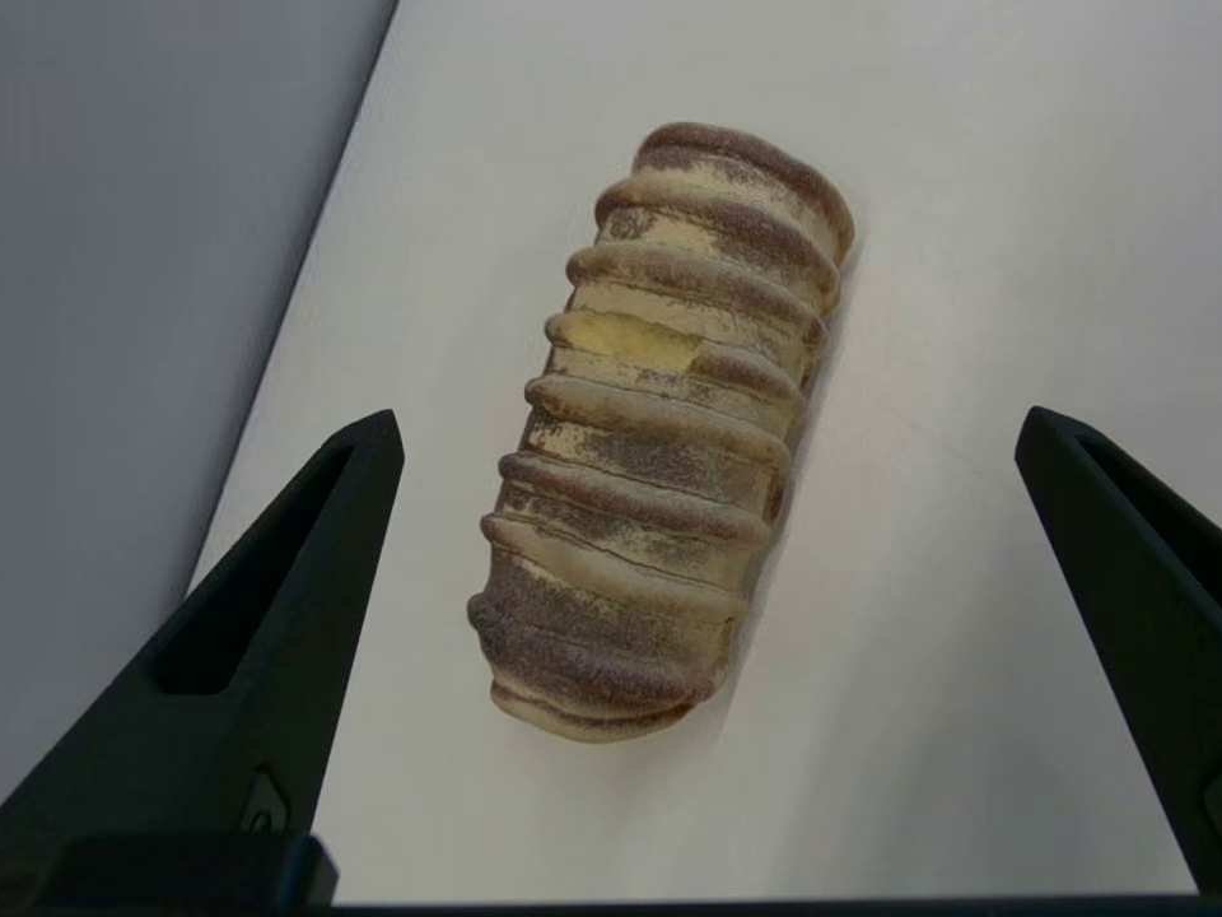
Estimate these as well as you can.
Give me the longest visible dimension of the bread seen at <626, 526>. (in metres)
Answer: Estimated 0.145 m.
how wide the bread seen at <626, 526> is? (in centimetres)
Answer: Somewhere near 6.7 cm.
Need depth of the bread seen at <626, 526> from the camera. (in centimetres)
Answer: Looks like 18.3 cm.
